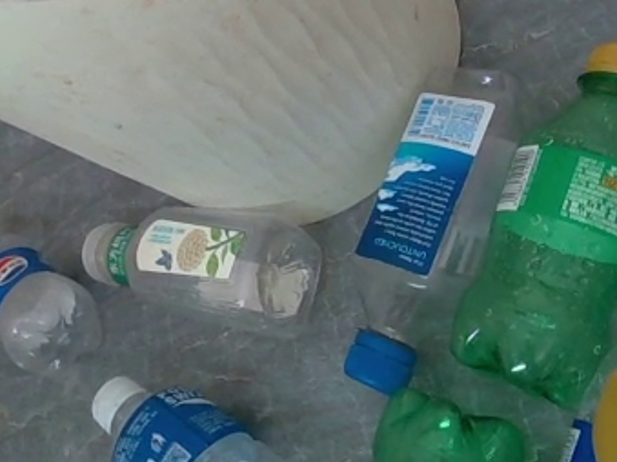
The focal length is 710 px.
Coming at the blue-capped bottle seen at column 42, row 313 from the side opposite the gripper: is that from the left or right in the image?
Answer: left
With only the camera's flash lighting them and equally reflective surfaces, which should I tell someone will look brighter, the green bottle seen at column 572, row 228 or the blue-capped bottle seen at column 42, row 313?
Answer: the green bottle
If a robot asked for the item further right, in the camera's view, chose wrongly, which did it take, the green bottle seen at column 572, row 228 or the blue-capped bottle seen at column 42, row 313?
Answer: the blue-capped bottle
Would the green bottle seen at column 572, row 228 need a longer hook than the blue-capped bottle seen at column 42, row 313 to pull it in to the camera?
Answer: no
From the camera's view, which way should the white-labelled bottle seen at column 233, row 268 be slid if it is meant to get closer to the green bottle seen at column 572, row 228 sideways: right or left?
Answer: right
